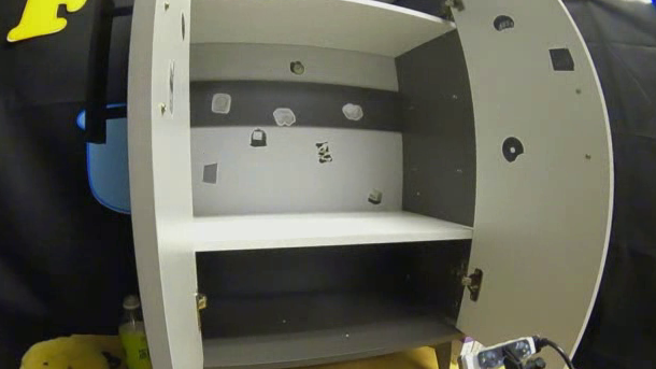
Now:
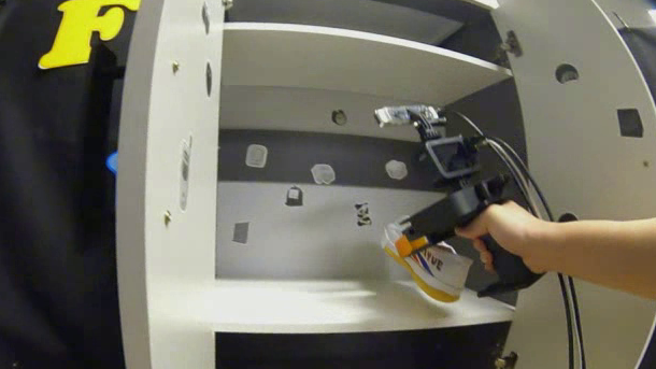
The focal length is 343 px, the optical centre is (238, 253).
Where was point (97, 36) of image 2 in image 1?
[64, 8]
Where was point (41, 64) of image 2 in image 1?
[9, 37]
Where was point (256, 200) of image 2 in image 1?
[223, 143]
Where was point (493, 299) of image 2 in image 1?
[452, 221]
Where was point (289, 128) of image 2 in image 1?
[251, 78]
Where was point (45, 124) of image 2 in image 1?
[15, 92]
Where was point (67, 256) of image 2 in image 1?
[43, 216]
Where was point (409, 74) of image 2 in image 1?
[361, 28]
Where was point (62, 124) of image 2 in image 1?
[32, 91]
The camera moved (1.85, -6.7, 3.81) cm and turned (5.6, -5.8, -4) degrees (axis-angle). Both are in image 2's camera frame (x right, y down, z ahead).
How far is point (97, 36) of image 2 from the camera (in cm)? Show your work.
In image 1: (64, 8)
Lens distortion: too large to triangulate
Estimated depth ≈ 71.1 cm
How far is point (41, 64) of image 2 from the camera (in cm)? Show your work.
In image 1: (9, 37)
Lens distortion: too large to triangulate
Estimated depth ≈ 69.8 cm
